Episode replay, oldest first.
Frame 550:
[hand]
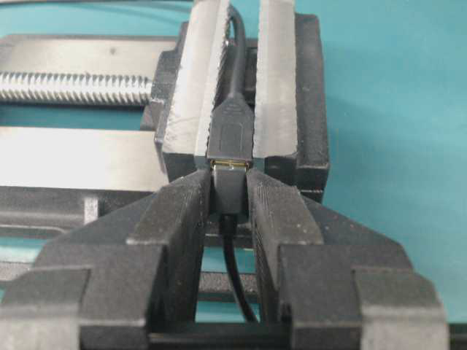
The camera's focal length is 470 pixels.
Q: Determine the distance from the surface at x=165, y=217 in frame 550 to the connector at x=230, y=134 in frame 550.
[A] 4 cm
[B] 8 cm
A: B
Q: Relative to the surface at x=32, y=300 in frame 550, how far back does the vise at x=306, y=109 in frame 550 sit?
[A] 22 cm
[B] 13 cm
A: B
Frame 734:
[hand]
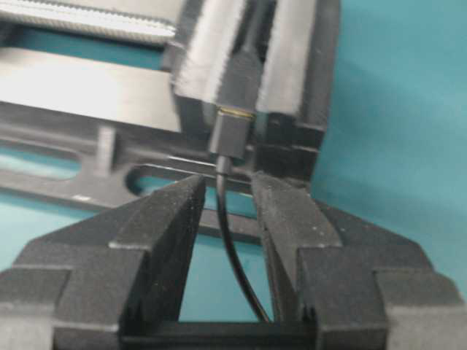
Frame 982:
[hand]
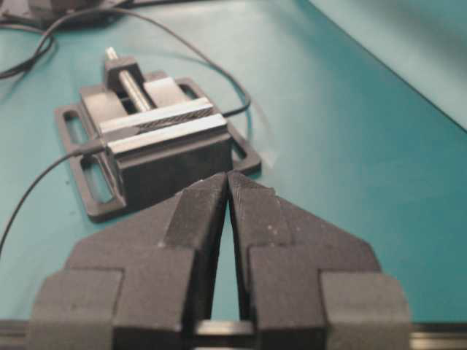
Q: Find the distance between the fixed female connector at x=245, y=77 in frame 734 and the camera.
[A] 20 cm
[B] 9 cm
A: A
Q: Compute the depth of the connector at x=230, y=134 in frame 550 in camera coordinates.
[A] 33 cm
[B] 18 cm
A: B
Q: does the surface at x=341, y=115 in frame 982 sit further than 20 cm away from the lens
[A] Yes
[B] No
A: A
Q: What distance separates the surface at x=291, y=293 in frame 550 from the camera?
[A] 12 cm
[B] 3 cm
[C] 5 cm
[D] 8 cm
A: D
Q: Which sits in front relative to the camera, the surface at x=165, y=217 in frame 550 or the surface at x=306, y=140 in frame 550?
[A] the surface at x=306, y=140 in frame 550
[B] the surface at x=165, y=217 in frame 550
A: B
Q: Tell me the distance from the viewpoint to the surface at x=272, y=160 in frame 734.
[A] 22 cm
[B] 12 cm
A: A
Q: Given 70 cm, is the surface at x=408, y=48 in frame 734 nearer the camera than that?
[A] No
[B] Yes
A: B
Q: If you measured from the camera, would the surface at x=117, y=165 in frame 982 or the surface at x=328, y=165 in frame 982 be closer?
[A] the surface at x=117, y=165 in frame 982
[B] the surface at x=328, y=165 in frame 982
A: A
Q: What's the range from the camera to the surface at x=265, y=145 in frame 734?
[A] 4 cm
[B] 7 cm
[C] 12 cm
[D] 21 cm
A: D
